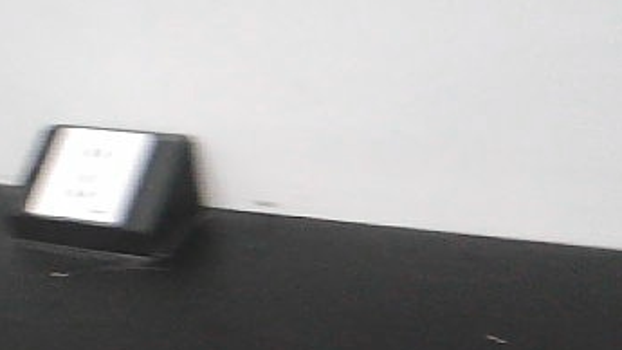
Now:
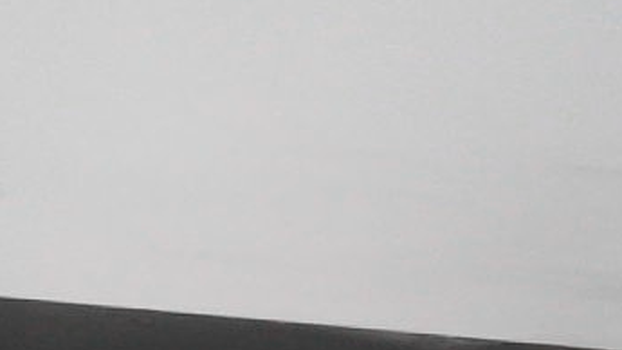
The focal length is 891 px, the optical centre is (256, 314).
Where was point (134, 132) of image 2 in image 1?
[470, 13]
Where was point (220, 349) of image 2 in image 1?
[576, 297]
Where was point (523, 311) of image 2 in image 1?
out of view
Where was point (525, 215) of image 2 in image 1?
out of view
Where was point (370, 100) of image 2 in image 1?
out of view
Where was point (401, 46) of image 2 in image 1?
out of view
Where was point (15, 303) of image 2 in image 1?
[323, 227]
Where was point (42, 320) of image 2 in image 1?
[353, 251]
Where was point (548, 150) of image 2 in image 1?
out of view
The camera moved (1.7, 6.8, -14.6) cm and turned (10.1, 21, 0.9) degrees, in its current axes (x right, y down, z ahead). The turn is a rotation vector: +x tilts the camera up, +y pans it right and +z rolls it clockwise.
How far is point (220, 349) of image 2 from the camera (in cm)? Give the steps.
In image 1: (576, 297)
Lens distortion: small
Corrected for the turn = (576, 297) rotated by (-10.1, -21, -0.9) degrees = (238, 451)
Shift in y = 451 - 349 = 102 px
Pixels from centre = 451 - 314 = 137 px
Depth = (focal length * move down - pixels from centre * move ahead) / shift = (891 * 6.8 - 137 * (-14.6)) / 102 = (6058.8 - (-2000.2)) / 102 = 8059 / 102 = 79.0 cm
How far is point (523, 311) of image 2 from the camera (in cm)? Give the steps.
In image 1: out of view, so can't triangulate
Depth ~ 82.8 cm
